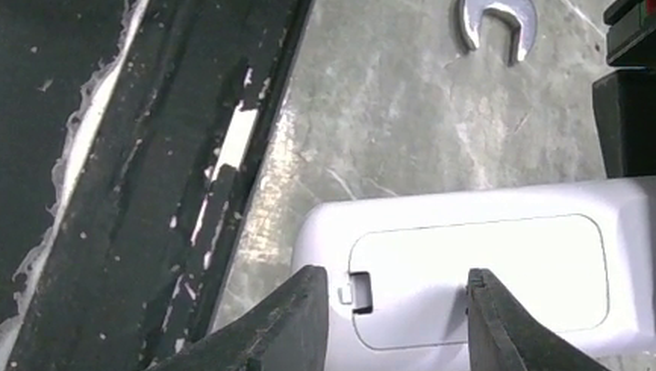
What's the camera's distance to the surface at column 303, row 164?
Approximately 12.4 inches.
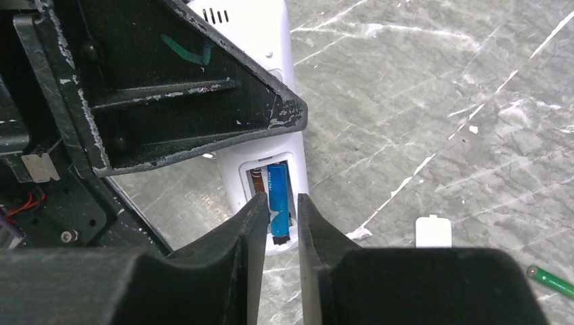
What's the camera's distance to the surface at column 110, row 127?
Approximately 3.9 inches.
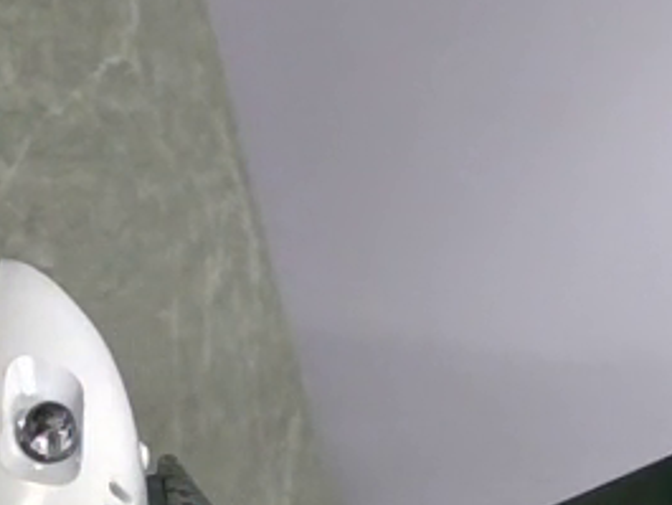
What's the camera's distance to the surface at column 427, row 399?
Approximately 32.3 inches.
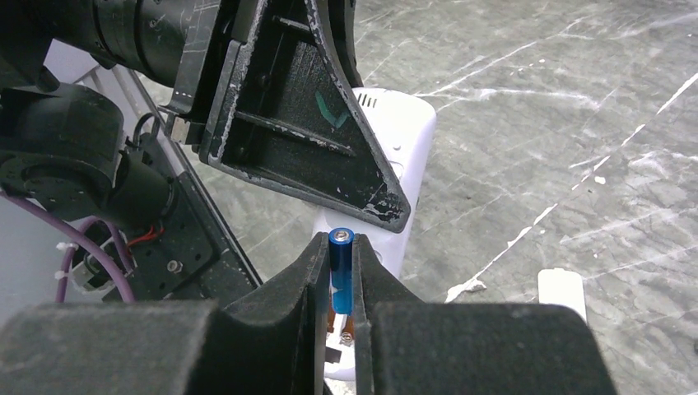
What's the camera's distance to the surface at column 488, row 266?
Approximately 10.3 inches.
